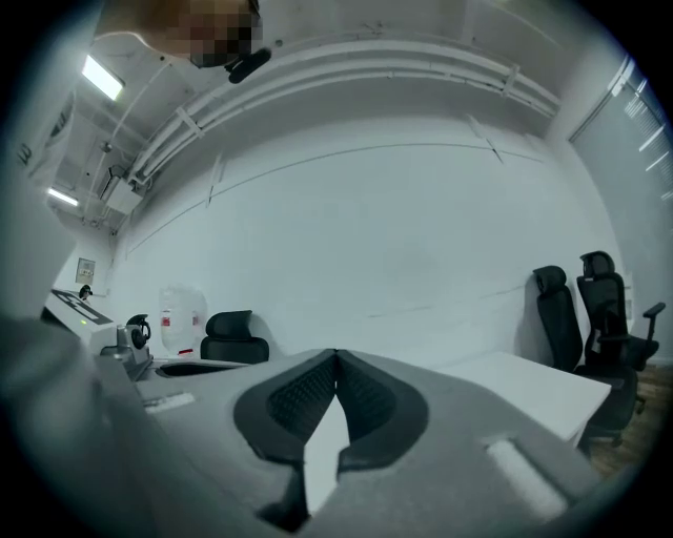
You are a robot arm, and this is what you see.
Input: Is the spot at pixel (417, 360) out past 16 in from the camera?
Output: Yes.
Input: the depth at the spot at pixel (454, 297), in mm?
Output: About 705 mm.
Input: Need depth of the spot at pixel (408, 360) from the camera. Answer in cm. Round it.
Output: About 67 cm.
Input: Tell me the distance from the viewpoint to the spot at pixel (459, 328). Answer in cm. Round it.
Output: About 66 cm.
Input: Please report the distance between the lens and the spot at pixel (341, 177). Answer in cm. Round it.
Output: About 100 cm.
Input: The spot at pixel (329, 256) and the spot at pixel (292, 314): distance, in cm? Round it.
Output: About 37 cm.
